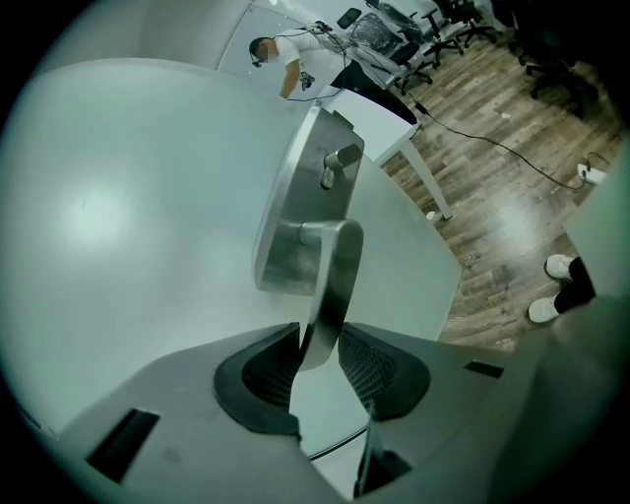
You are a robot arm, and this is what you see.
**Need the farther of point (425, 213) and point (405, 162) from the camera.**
The farther one is point (405, 162).

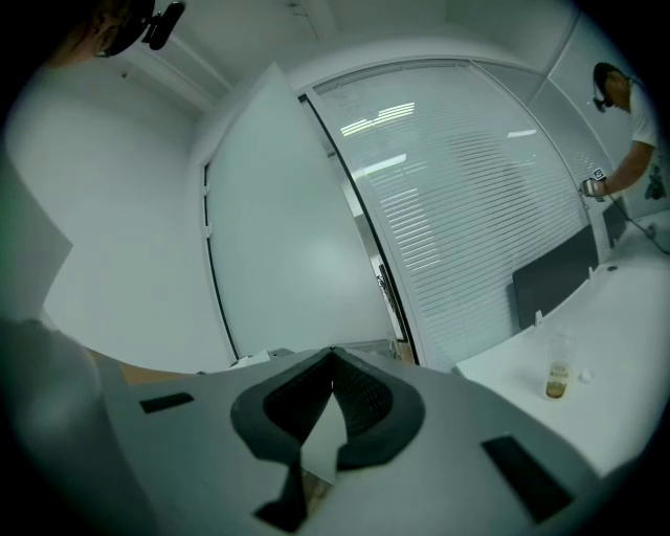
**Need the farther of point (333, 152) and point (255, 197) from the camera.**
The farther one is point (255, 197).

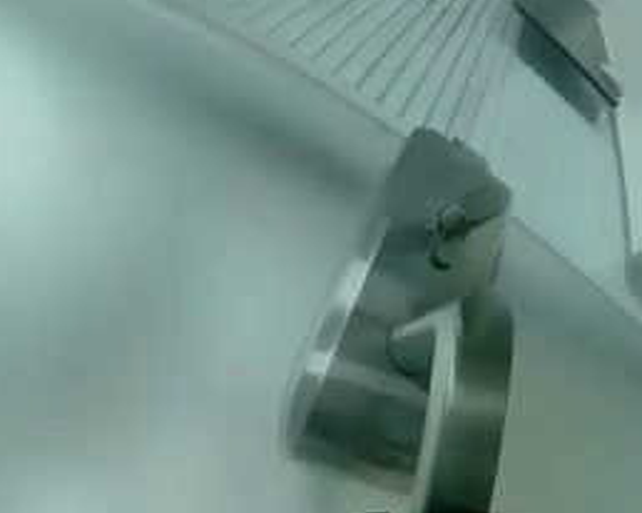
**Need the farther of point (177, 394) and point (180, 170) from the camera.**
The farther one is point (180, 170).

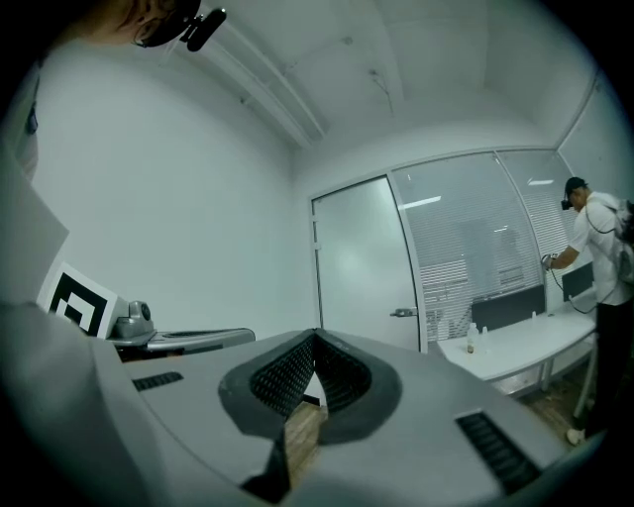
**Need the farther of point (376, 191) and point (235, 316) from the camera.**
The farther one is point (376, 191).

